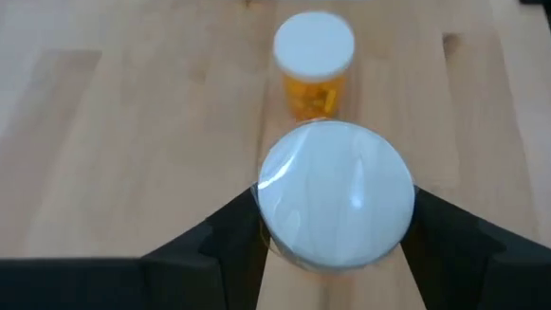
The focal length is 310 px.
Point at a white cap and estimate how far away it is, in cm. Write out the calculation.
Location: (315, 35)
Endpoints: (274, 46), (354, 46)
Span in the image = 354 − 274 = 80 px
Real span ≈ 4.4 cm
Distance = focal length × real span ÷ span in the image = 310 × 4.4 ÷ 80 = 17.1 cm
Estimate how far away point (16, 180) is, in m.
0.207
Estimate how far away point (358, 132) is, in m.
0.098
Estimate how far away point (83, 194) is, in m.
0.204
